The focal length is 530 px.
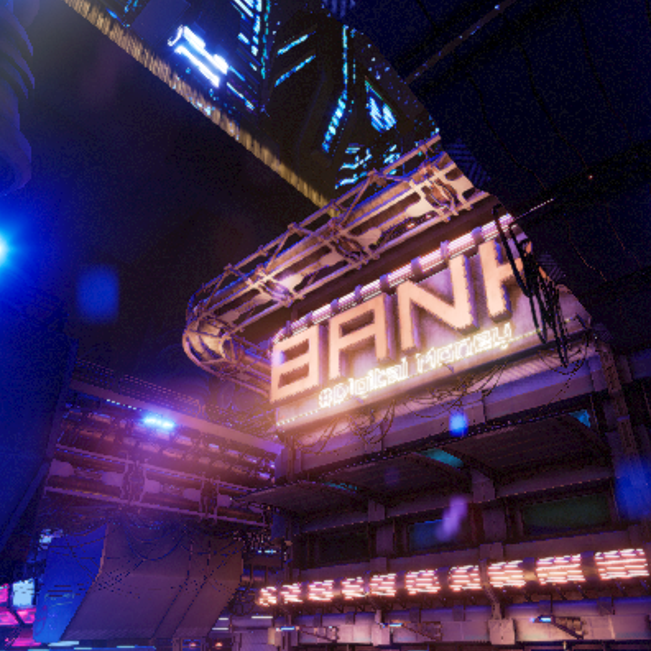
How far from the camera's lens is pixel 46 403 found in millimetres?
10830

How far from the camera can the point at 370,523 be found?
70.5ft

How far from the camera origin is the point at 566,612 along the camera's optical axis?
49.5 feet

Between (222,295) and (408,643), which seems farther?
(222,295)

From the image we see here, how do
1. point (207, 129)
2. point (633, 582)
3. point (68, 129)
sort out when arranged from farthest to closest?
point (207, 129)
point (68, 129)
point (633, 582)

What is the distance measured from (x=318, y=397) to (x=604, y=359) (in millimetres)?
12834

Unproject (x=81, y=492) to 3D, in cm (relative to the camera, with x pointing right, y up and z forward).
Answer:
(-1230, -859, 2660)

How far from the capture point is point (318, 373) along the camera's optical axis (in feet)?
82.0

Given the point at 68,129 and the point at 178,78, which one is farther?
the point at 178,78

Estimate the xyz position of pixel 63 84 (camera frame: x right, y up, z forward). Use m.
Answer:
(-31.61, 28.69, 70.05)

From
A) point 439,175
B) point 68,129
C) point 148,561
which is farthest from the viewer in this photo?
point 68,129

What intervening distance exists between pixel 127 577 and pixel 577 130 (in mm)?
31721

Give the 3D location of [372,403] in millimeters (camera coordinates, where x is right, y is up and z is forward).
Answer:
(2140, -3568, 23059)

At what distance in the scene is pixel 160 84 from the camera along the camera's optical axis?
80.7 meters

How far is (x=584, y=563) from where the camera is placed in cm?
1456

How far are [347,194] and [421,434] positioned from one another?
450 inches

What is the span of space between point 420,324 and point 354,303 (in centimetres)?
501

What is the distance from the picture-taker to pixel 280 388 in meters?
26.5

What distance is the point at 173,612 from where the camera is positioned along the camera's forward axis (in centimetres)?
3284

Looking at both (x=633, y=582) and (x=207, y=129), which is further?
(x=207, y=129)

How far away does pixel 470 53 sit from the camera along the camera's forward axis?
28.8 feet

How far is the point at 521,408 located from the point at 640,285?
673 centimetres

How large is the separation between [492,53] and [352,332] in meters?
16.6
